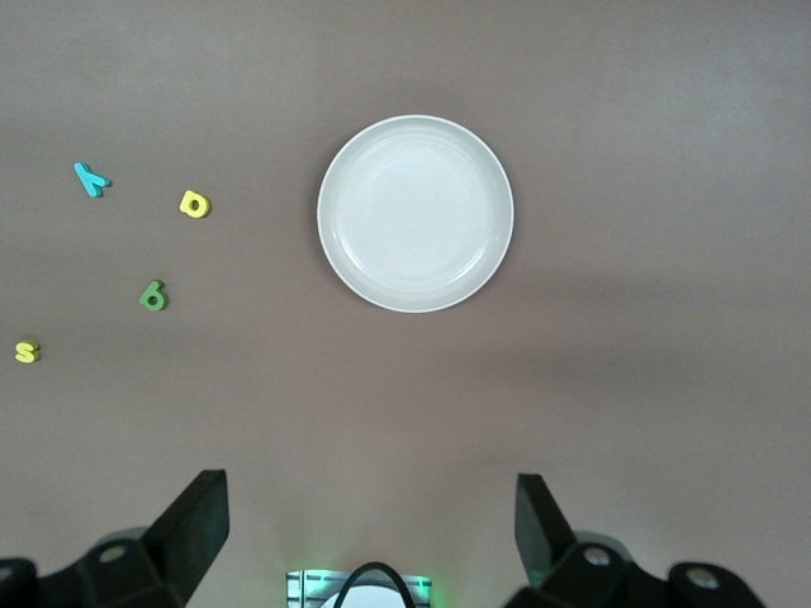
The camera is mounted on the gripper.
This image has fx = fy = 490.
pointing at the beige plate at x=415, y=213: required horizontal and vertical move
Shift 21 mm to the right and 115 mm up.

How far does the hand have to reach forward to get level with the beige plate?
Roughly 366 mm.

